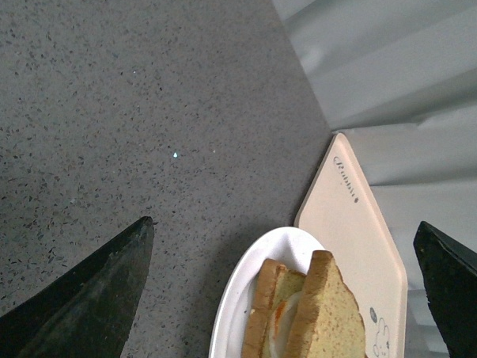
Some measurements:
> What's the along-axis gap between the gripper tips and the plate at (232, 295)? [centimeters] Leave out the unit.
8.5
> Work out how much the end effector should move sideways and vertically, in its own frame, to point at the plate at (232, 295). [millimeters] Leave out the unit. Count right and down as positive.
(-24, 133)
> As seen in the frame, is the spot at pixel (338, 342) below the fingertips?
yes
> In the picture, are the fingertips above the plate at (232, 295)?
yes
